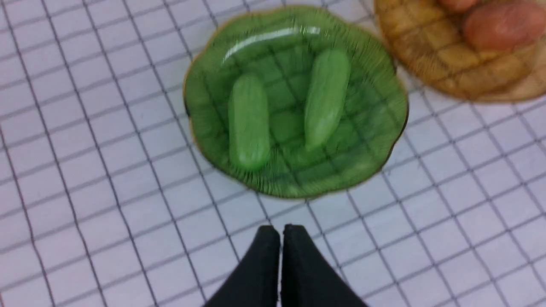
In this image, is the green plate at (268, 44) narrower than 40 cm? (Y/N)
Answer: Y
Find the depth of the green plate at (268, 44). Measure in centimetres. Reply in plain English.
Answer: The green plate at (268, 44) sits about 47.3 cm away.
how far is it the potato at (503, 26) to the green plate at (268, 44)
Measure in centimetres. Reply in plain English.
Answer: Looks like 28.1 cm.
